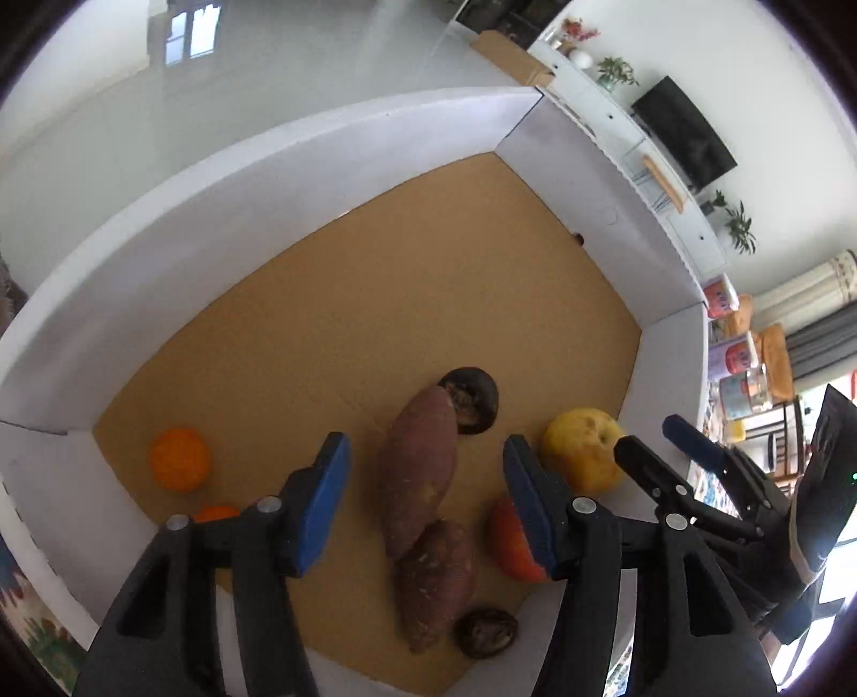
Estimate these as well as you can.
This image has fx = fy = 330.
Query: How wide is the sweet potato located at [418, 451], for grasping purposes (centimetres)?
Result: approximately 3.4 cm
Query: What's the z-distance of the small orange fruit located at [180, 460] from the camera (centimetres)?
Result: approximately 11.3 cm
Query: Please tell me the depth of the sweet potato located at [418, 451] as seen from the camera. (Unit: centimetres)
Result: approximately 14.2 cm
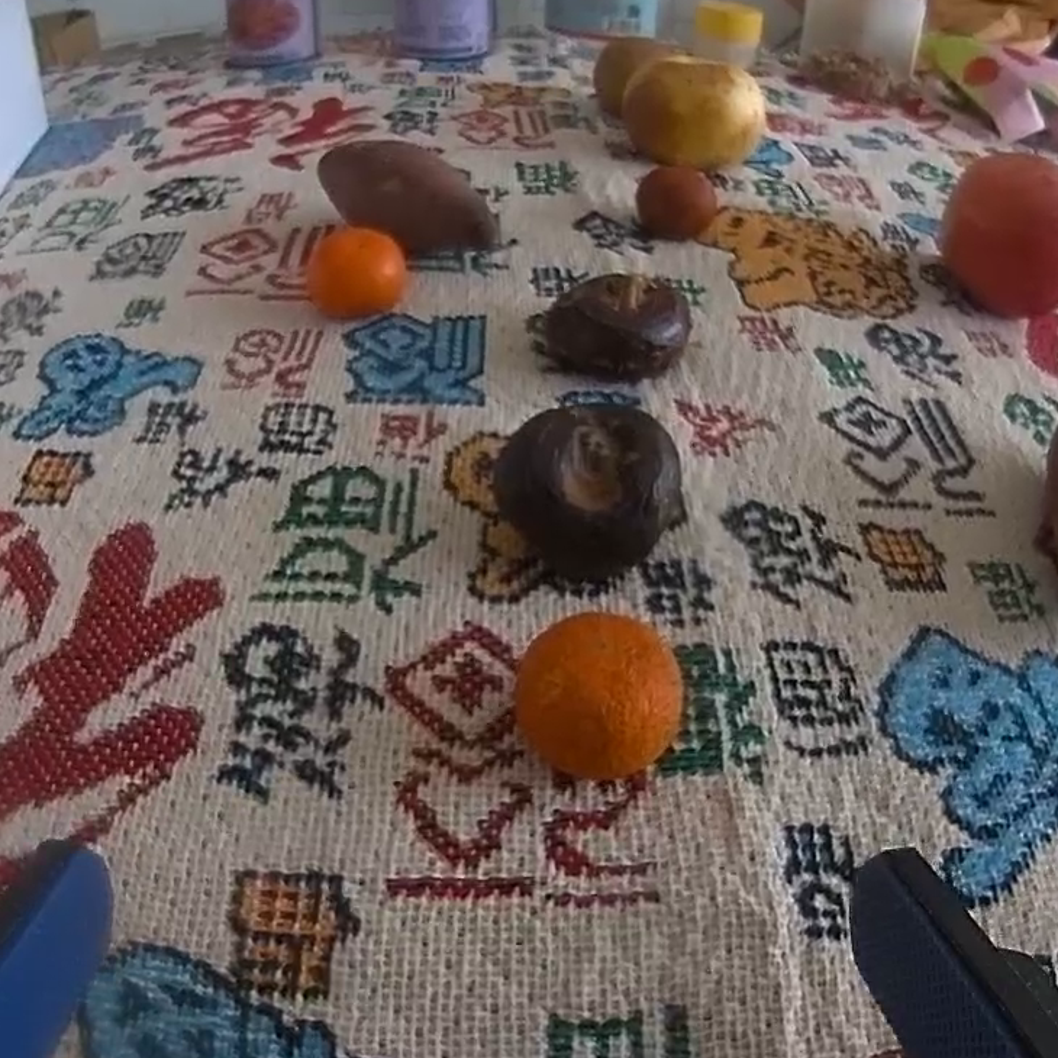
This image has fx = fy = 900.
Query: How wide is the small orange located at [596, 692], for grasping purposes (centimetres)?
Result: approximately 3.0 cm
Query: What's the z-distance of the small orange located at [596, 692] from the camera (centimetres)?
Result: approximately 15.2 cm
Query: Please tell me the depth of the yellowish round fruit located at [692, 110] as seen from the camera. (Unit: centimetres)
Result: approximately 34.0 cm
